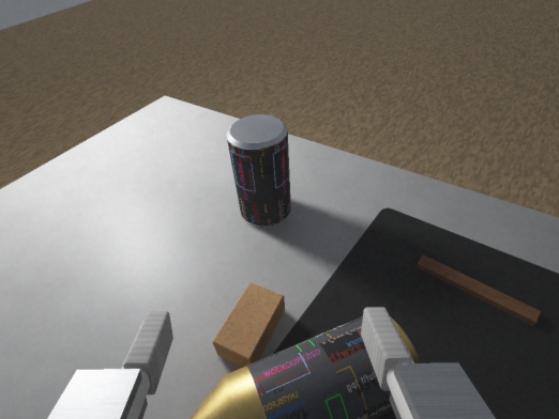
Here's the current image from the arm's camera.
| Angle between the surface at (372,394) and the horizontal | 49° |
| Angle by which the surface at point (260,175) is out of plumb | 0° |
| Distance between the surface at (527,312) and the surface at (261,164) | 288 millimeters |
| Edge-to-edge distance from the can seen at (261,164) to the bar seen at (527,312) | 159 millimeters |
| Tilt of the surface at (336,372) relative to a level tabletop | 11° |
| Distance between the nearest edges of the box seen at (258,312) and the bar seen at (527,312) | 149 millimeters |
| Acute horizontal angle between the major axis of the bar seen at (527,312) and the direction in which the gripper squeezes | 42° |
